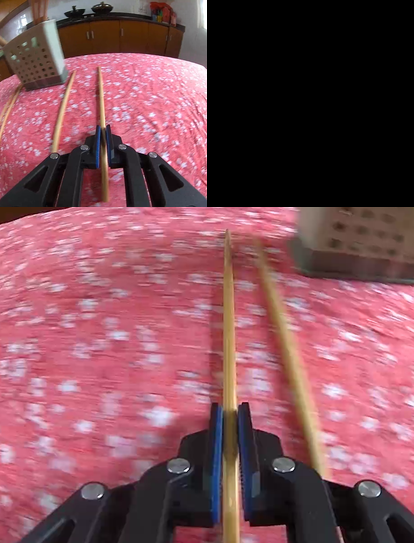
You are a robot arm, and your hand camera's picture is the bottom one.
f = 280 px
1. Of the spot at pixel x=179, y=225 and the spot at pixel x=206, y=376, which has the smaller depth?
The spot at pixel x=206, y=376
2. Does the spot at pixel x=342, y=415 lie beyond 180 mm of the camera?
No
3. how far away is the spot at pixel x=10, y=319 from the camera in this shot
168 mm
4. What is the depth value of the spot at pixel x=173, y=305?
173 mm
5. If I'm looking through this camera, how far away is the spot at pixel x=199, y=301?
174 mm
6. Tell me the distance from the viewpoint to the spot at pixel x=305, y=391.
137 mm
